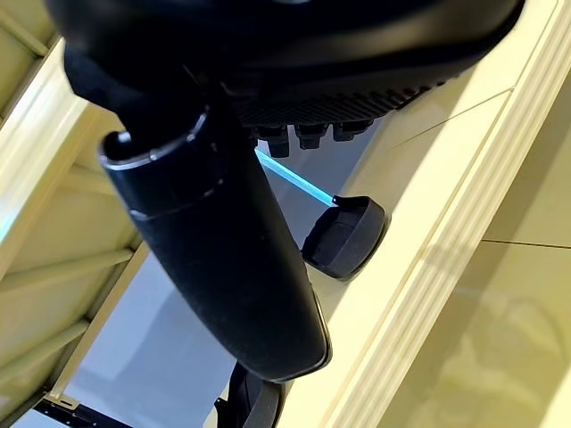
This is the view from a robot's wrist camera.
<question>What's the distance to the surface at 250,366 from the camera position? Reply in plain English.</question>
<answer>The distance from the camera to the surface at 250,366 is 8.4 centimeters.</answer>
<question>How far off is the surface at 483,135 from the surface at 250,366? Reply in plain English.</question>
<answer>From the surface at 250,366 to the surface at 483,135 it is 32.0 centimeters.</answer>
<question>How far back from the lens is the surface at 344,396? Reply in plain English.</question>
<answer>The range from the camera to the surface at 344,396 is 24.8 centimeters.</answer>
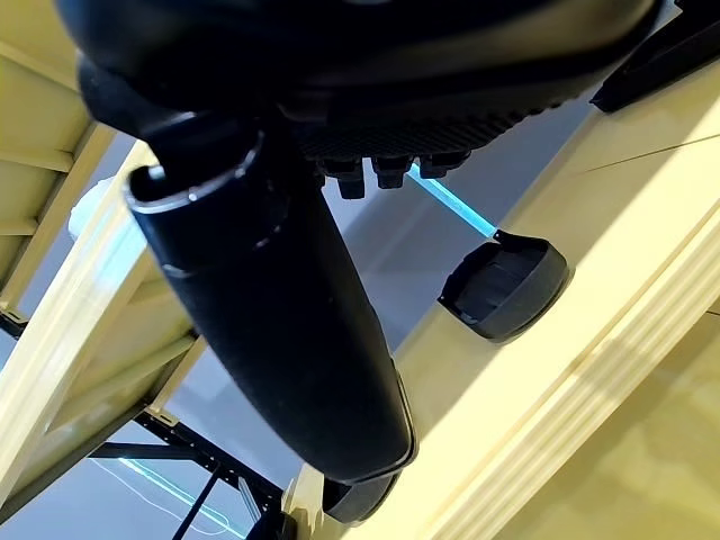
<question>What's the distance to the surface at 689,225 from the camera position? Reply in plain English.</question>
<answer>The distance from the camera to the surface at 689,225 is 25.7 centimeters.</answer>
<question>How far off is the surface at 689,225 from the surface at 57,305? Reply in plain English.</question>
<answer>From the surface at 57,305 to the surface at 689,225 it is 51.0 centimeters.</answer>
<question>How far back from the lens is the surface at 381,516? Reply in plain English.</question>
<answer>The range from the camera to the surface at 381,516 is 36.0 centimeters.</answer>
